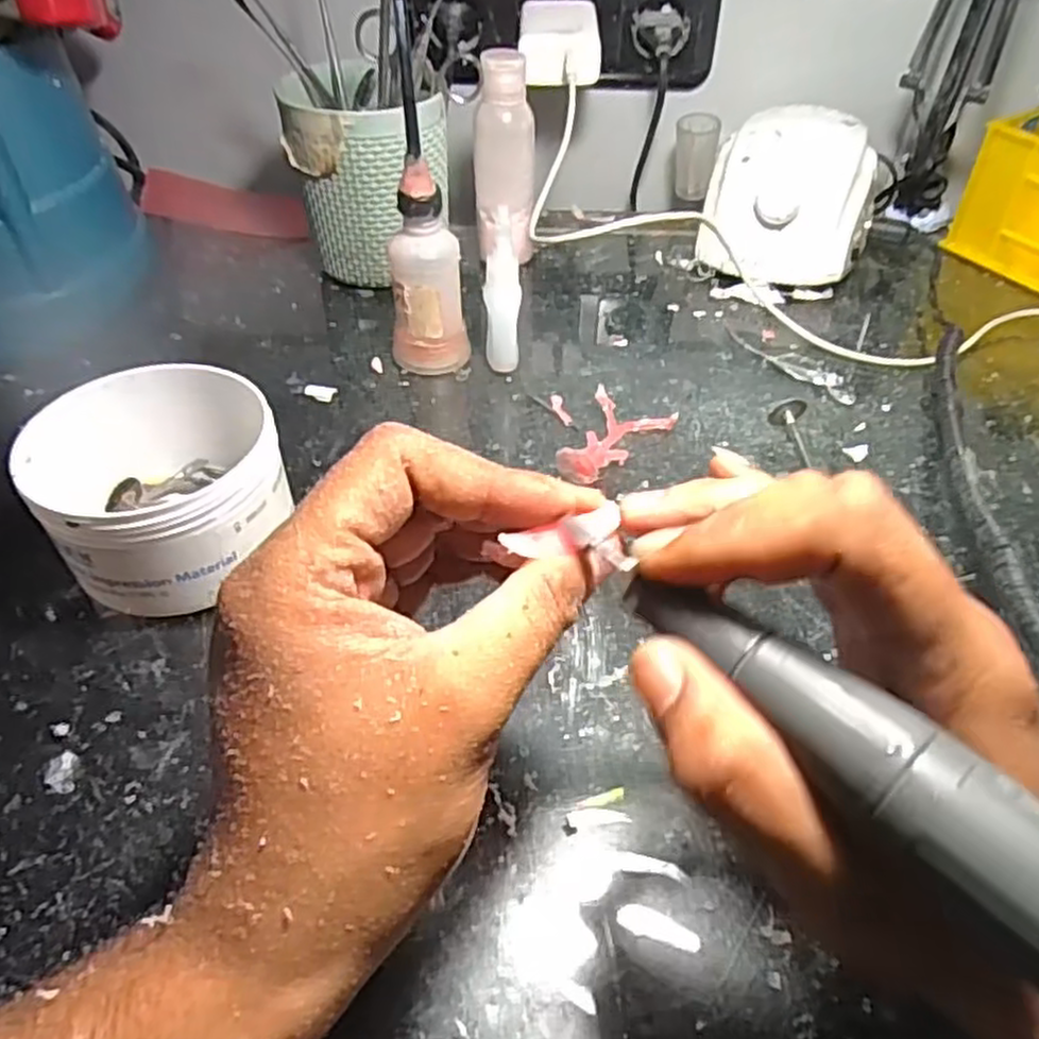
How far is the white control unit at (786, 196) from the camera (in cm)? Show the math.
Endpoints: (706, 194), (875, 193)
True size ≈ 11.6 cm
Apparent size = √((875 - 706)² + (194 - 193)²) = 169 px
Focal length ≈ 780 px
Depth = focal length × true size / apparent size = 780 × 11.6 / 169 = 53.5 cm
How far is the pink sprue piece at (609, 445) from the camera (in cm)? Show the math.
Endpoints: (557, 468), (677, 416)
True size ≈ 6.6 cm
Apparent size = √((677 - 557)² + (468 - 416)²) = 131 px
Depth = focal length × true size / apparent size = 780 × 6.6 / 131 = 39.3 cm
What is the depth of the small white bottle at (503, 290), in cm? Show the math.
Endpoints: (501, 206), (501, 374)
True size ≈ 9.0 cm
Apparent size = 374 - 206 = 168 px
Depth = focal length × true size / apparent size = 780 × 9.0 / 168 = 41.8 cm
